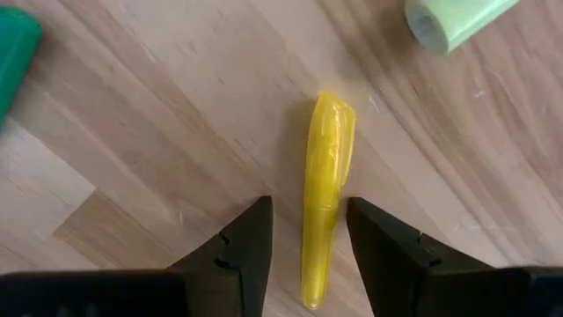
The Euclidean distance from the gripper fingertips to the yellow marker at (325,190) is 0.019 m.
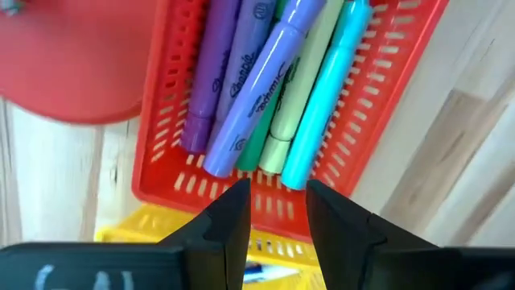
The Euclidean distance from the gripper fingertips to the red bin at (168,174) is 0.077 m.
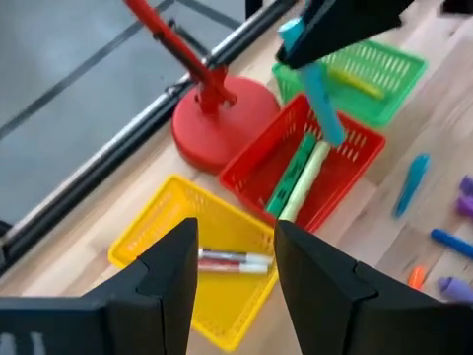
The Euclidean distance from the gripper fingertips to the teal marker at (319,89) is 0.202 m.
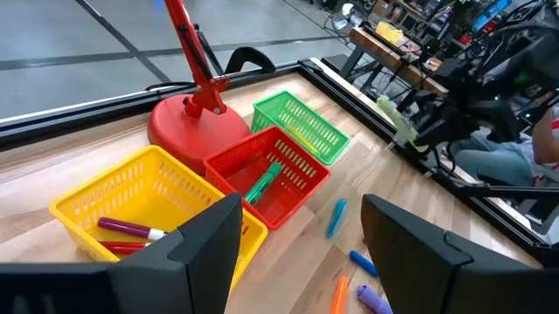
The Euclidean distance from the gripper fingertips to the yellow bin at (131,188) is 0.248 m.
